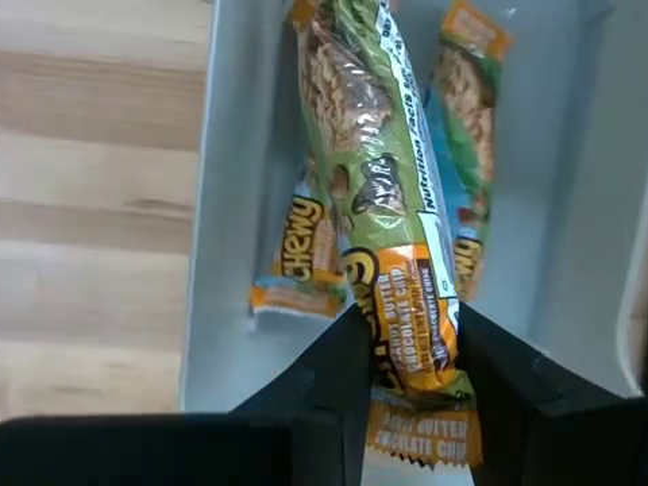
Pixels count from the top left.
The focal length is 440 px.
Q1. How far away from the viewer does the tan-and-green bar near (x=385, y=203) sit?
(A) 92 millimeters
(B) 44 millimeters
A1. A

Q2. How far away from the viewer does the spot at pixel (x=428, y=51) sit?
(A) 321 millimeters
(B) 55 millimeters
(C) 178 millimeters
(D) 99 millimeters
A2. C

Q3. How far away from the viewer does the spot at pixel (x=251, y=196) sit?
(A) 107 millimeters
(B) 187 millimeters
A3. B

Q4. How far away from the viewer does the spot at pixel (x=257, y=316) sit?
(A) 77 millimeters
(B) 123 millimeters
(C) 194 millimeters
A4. C

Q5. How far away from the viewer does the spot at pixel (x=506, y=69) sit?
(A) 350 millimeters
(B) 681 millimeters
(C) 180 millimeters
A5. C

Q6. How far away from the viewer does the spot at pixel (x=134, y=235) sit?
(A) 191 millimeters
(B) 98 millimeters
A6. A

